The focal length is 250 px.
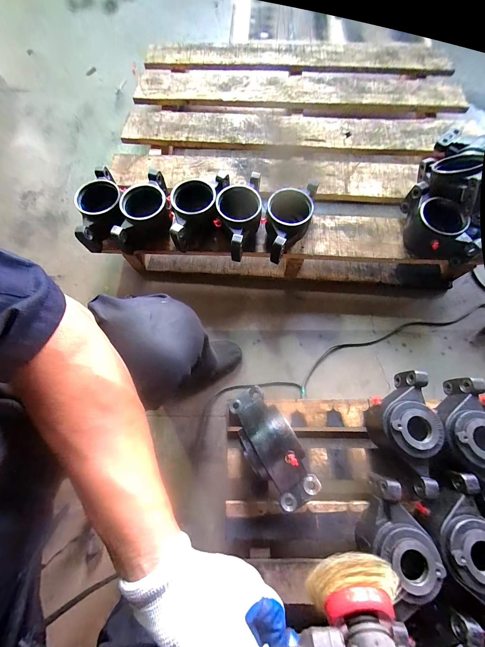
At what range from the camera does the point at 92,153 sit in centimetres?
99.6

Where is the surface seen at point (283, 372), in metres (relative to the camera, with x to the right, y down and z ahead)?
(0.116, 0.140, 0.718)

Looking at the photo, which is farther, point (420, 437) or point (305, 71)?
point (305, 71)

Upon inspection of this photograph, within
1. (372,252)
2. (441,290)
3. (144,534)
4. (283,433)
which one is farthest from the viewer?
(441,290)

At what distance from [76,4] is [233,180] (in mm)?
1078

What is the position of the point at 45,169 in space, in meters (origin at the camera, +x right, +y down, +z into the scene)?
(-0.818, -0.640, 1.051)

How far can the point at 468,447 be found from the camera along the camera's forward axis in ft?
1.54

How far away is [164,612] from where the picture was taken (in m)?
0.18

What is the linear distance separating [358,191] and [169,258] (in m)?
0.63

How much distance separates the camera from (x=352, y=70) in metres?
1.05

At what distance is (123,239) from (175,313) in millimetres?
441

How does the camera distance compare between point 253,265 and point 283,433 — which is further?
point 253,265

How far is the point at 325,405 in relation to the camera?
23.00 inches

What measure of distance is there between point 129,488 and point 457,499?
60.1 centimetres

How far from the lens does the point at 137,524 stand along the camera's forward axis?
0.19 m

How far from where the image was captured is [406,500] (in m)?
0.53

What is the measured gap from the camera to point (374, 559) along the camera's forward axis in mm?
249

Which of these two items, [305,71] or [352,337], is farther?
[305,71]

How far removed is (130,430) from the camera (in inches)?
8.44

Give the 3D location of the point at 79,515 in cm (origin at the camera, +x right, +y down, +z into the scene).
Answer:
(-35.8, 42.2, 55.6)

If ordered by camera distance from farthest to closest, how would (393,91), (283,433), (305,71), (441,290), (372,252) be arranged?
(305,71) > (393,91) > (441,290) > (372,252) > (283,433)

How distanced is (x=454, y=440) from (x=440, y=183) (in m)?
0.61

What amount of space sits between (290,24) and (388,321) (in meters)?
1.83
